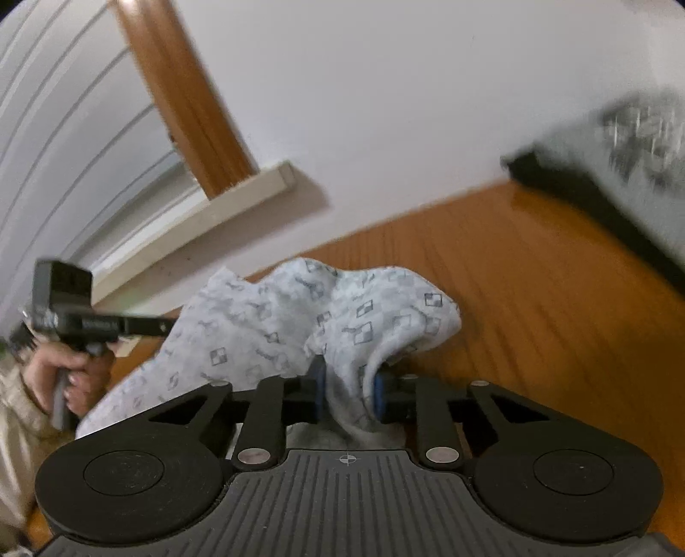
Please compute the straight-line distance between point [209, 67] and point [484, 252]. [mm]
358
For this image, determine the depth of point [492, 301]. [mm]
189
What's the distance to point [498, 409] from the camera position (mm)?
74
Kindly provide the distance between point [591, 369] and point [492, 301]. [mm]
82
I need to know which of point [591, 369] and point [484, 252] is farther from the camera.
point [484, 252]
